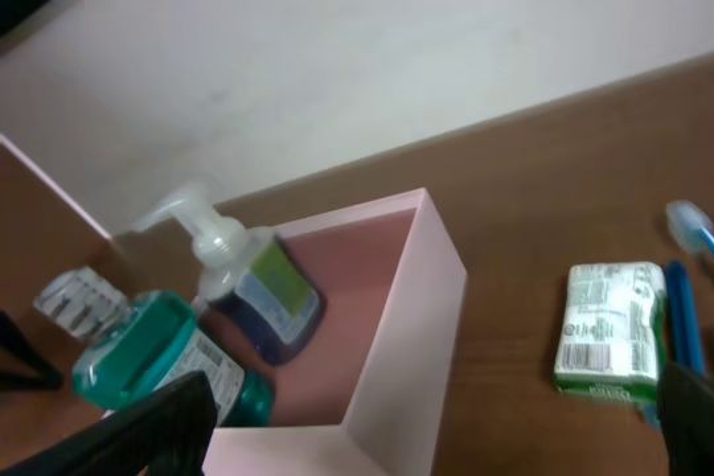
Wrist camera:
* **fingertip plane to the toothbrush near (x=692, y=226):** 19.2 cm
* **lateral gap to the toothbrush near (x=692, y=226):** 18.1 cm right
